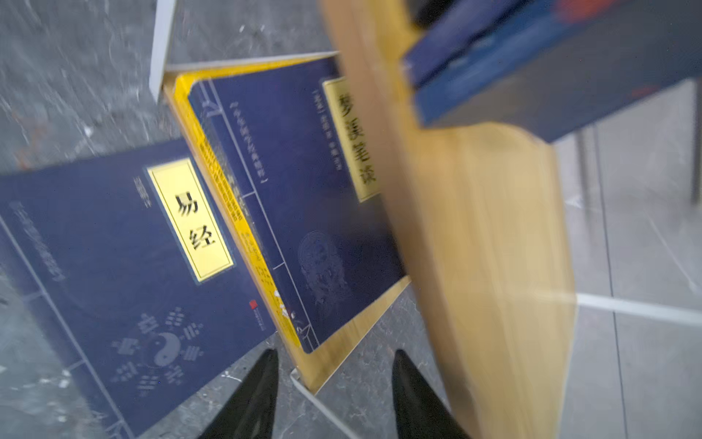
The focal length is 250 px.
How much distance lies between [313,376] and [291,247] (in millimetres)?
146

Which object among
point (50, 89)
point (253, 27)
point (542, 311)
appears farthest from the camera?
point (253, 27)

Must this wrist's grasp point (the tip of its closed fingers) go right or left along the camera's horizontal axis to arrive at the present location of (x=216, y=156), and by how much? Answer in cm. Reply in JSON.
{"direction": "left", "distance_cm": 7.7}

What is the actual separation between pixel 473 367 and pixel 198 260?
206mm

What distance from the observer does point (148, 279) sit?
7.43 inches

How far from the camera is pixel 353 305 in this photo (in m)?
0.202

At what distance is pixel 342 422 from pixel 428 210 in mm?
340

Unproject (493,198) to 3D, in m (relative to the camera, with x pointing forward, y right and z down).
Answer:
(0.102, 0.066, -0.008)

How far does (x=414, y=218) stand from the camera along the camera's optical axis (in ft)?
0.233

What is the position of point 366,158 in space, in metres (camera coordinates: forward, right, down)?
(0.207, 0.026, -0.048)

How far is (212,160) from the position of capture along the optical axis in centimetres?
17.8

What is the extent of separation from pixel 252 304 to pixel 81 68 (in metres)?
0.214

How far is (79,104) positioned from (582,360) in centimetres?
64.5

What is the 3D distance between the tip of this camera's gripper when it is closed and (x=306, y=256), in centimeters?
9.2

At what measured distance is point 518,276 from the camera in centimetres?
11.9

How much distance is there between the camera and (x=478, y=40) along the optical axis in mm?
52

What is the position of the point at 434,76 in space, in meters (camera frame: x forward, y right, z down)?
(0.061, 0.025, -0.033)

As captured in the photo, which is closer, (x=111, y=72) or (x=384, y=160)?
(x=384, y=160)

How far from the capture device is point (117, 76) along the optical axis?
18.9 centimetres

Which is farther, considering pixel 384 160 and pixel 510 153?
pixel 510 153

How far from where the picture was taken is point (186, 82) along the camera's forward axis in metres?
0.162

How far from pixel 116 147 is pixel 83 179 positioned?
32 millimetres

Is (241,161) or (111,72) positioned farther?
(111,72)

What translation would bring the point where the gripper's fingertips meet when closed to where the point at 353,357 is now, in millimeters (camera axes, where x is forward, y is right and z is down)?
(232, 25, 120)

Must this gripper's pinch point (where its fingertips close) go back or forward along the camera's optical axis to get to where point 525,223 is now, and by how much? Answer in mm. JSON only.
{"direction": "forward", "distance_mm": 34}

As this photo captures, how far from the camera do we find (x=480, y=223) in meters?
0.094

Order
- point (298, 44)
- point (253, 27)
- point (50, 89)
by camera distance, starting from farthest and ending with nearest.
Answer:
point (298, 44), point (253, 27), point (50, 89)
